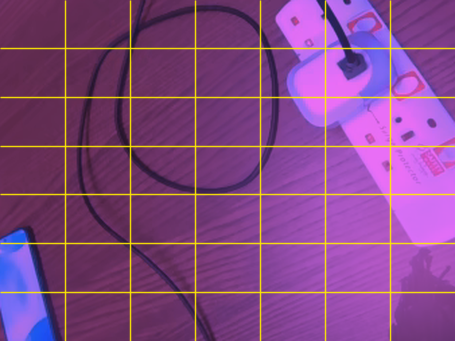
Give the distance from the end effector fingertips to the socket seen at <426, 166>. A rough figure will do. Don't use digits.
Twenty-six centimetres
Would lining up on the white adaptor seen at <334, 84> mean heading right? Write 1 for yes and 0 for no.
1
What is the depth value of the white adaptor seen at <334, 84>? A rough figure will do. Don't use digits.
Thirty centimetres
